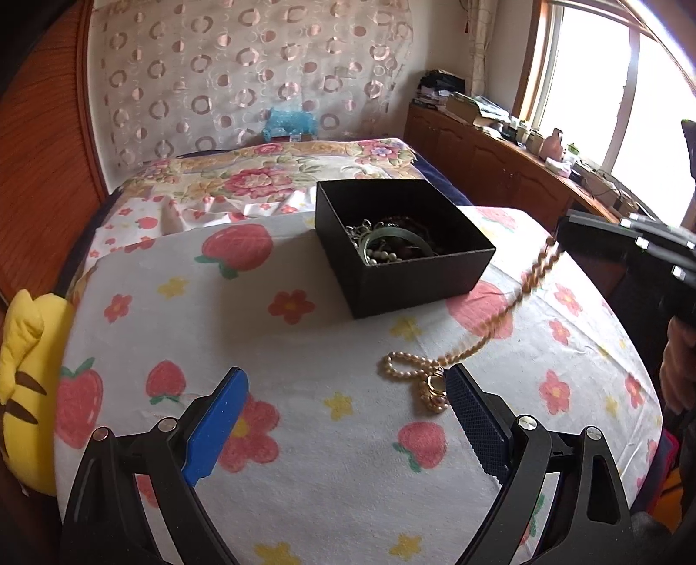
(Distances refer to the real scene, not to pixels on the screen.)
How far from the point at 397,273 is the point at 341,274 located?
0.183ft

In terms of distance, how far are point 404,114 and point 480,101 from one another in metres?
0.717

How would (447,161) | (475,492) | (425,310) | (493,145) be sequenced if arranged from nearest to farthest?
1. (475,492)
2. (425,310)
3. (493,145)
4. (447,161)

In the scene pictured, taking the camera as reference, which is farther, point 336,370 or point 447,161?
point 447,161

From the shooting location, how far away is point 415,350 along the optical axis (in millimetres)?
196

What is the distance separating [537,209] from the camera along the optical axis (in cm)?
107.1

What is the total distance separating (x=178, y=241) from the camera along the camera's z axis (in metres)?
0.250

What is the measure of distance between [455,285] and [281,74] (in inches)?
77.10

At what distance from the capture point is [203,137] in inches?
57.17

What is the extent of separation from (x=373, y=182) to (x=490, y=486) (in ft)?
0.940

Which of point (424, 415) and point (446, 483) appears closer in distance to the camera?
point (446, 483)

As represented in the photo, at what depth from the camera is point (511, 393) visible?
176mm

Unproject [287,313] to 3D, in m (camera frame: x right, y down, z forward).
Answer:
(-0.047, 0.014, 0.207)

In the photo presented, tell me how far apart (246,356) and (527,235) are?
41.7 cm

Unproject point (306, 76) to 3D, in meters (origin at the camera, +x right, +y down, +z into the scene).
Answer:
(-0.293, -1.545, 1.396)

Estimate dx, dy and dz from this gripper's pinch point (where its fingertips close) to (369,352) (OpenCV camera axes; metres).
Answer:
(0.016, 0.007, 0.061)

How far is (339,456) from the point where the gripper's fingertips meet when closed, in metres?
0.063

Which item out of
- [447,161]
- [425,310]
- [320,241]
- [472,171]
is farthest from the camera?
[447,161]

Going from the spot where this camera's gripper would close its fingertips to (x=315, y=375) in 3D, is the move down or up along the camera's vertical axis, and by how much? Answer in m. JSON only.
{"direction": "down", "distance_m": 0.020}

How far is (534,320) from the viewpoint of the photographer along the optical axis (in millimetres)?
230

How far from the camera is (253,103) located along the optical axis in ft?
4.670

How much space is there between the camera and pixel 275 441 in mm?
142

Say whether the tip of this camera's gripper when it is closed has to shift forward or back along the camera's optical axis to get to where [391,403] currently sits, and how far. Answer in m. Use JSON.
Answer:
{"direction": "forward", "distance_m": 0.037}

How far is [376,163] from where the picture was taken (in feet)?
3.716

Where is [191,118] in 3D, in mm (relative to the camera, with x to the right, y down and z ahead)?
(-1074, -1221, 1304)

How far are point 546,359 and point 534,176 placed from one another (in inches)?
51.75

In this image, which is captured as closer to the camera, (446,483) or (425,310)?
(446,483)
